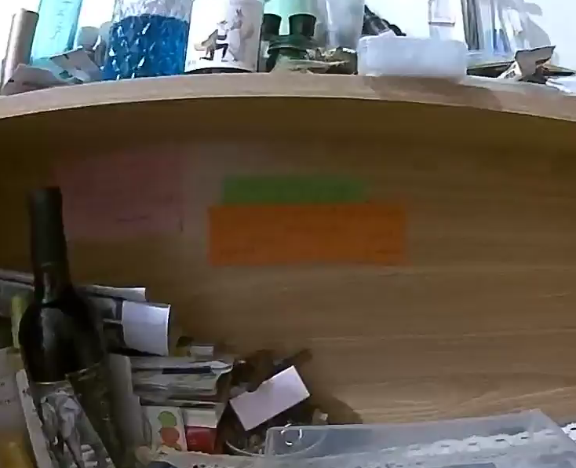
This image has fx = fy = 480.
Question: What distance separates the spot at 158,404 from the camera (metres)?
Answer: 0.394

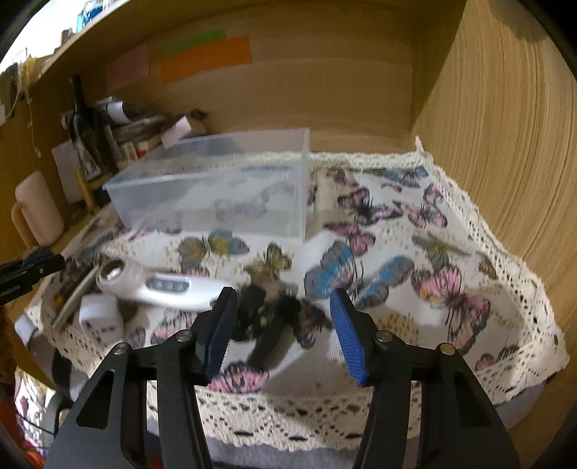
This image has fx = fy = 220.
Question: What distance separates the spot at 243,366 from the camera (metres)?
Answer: 0.129

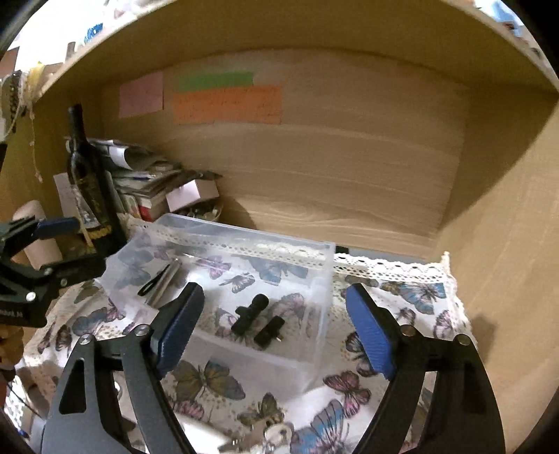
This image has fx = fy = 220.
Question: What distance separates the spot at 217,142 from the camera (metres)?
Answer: 0.356

